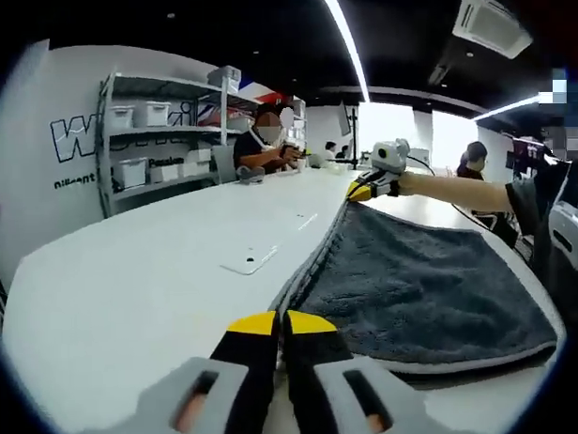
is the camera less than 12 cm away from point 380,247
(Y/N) N
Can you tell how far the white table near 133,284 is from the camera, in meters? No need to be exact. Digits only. 0.21
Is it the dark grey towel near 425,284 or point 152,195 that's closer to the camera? dark grey towel near 425,284
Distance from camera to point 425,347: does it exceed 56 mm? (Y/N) Y
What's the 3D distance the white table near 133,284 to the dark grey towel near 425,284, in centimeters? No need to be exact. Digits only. 38
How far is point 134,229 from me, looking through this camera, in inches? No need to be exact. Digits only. 16
